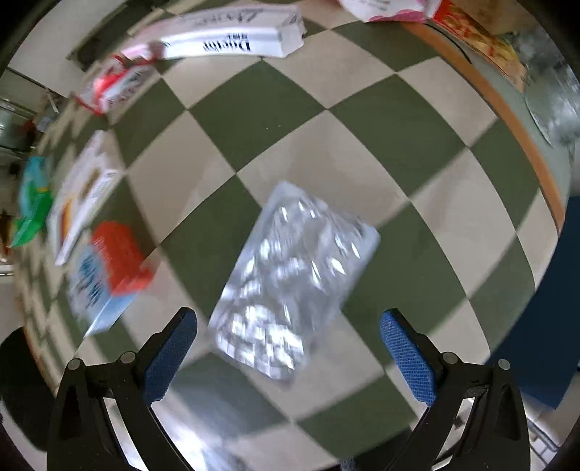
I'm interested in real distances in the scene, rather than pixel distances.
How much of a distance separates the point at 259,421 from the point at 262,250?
0.128 m

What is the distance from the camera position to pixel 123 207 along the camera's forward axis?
14.6cm

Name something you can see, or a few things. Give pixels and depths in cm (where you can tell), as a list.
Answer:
- long white box (232, 34)
- silver blister pack (290, 283): 12.4 cm
- green-and-white checked table (381, 152): 12.1 cm

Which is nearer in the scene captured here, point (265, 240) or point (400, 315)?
point (400, 315)

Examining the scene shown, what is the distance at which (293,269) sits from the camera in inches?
4.88

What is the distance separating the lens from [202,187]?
0.444 ft

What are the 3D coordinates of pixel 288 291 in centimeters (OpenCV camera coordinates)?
(0.0, 2.5, 12.5)

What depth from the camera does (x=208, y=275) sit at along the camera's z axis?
0.134m

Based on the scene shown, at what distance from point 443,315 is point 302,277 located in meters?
0.096

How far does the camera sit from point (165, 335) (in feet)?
0.259

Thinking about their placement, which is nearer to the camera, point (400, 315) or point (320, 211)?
point (400, 315)

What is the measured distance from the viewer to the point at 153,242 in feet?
0.460

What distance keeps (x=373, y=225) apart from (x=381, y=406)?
125 mm

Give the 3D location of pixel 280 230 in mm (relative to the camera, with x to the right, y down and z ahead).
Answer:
(-4, -9, 124)

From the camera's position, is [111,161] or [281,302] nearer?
[281,302]

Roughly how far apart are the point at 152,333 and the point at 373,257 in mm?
166

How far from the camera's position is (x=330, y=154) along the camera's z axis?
125mm

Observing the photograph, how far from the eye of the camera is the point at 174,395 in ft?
0.452
